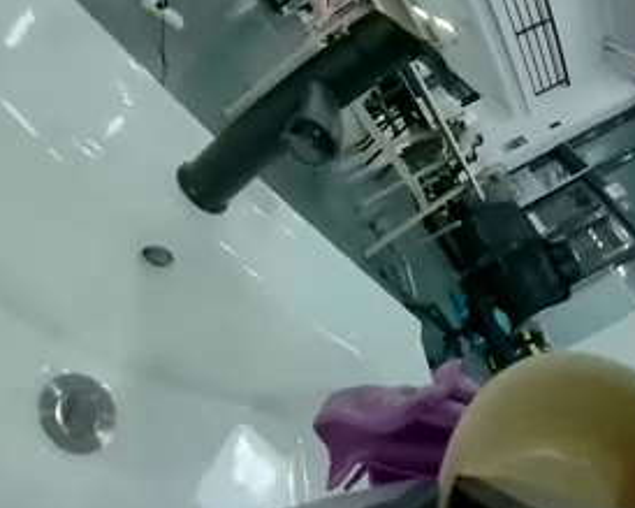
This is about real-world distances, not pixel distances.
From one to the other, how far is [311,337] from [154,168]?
17.6 centimetres

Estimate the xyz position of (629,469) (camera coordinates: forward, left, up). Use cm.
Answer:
(8.1, -11.4, -8.3)

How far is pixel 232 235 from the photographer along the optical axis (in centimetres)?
27.9

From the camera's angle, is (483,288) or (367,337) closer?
(367,337)

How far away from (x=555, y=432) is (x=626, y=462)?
0.115 feet

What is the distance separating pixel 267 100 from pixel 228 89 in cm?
158.3

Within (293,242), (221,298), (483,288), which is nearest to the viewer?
(221,298)

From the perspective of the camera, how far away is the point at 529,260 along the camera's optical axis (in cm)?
199.3

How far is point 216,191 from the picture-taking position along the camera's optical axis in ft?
0.844

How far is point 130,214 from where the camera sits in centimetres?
22.0

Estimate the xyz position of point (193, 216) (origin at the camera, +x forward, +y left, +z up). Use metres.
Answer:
(0.256, 0.086, 0.026)

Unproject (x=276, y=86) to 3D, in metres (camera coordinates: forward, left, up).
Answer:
(0.229, 0.030, 0.106)

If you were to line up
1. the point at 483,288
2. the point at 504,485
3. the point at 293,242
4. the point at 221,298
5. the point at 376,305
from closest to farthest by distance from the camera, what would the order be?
the point at 504,485 < the point at 221,298 < the point at 293,242 < the point at 376,305 < the point at 483,288

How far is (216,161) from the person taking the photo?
0.247m

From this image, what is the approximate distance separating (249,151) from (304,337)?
0.151 metres

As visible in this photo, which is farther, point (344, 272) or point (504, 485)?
point (344, 272)

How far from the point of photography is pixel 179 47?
1424 mm

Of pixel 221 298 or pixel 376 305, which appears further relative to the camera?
pixel 376 305

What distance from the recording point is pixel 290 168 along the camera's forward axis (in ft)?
5.772

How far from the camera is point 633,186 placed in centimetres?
377.8

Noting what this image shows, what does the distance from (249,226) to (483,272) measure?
1.977 m

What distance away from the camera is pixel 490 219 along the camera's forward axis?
2.013 metres

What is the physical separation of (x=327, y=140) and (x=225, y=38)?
214.2 cm
